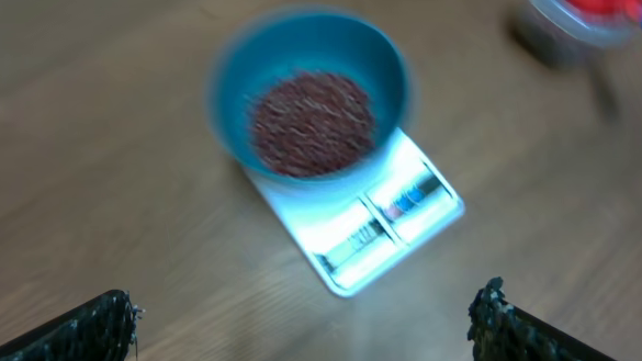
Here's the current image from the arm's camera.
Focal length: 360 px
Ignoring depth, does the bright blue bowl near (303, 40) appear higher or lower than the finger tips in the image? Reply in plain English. The bright blue bowl near (303, 40) is higher in the image.
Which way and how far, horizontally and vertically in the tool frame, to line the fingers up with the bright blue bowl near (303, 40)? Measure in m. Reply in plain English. To line the gripper up with the bright blue bowl near (303, 40) in its own frame, it should move 0.003 m to the left and 0.047 m up.
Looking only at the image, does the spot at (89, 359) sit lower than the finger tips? Yes.
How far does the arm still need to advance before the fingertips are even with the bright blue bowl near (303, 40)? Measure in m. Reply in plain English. The approach depth from the fingertips to the bright blue bowl near (303, 40) is about 0.303 m.
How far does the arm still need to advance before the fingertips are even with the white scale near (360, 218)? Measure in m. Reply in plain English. The approach depth from the fingertips to the white scale near (360, 218) is about 0.218 m.
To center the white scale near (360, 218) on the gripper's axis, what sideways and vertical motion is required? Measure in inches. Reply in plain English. To line the gripper up with the white scale near (360, 218) in its own frame, it should move 2.0 in to the right and 4.1 in down.
